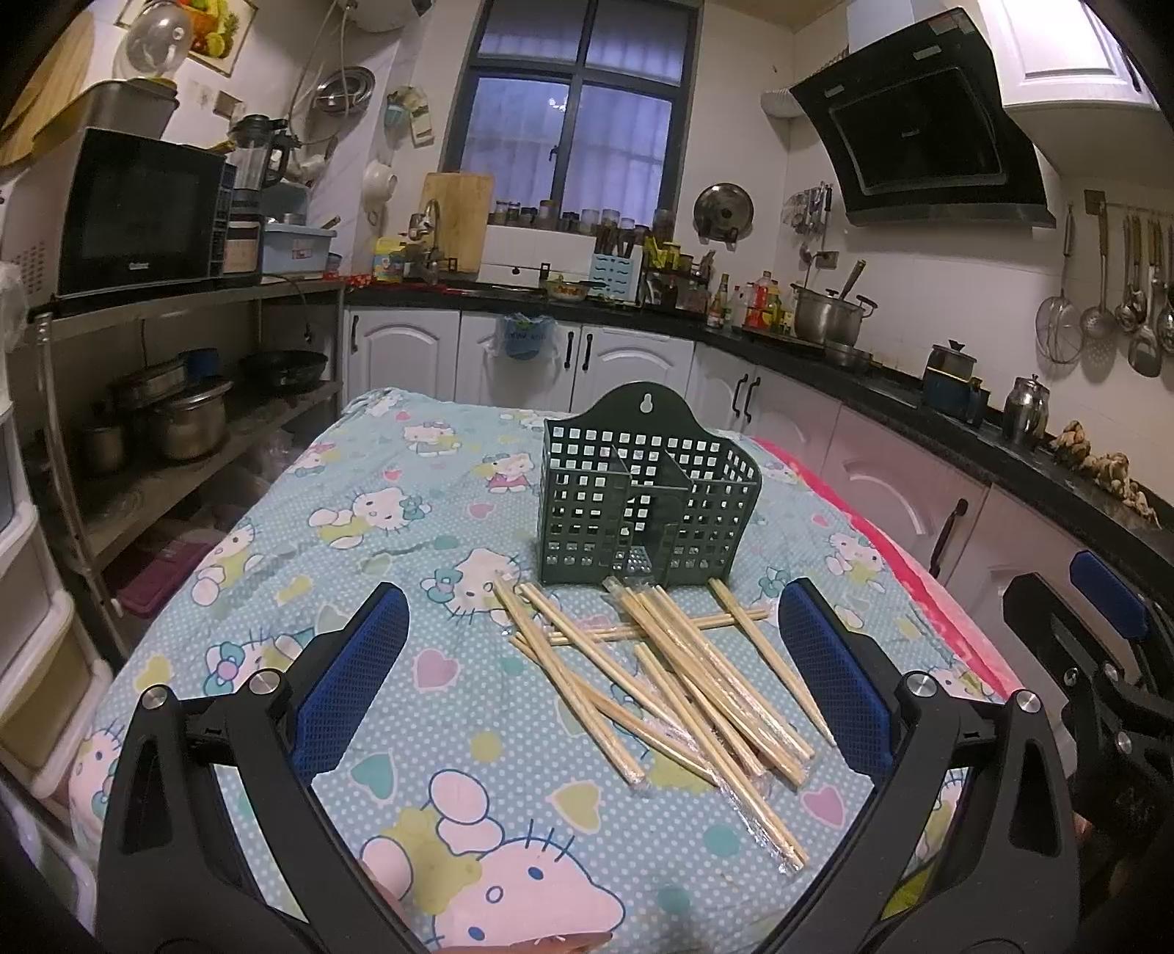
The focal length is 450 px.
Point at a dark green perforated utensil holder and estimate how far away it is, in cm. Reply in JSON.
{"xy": [642, 492], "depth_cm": 34.0}
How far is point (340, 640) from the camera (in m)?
0.078
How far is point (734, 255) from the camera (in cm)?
192.9
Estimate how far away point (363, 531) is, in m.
0.387
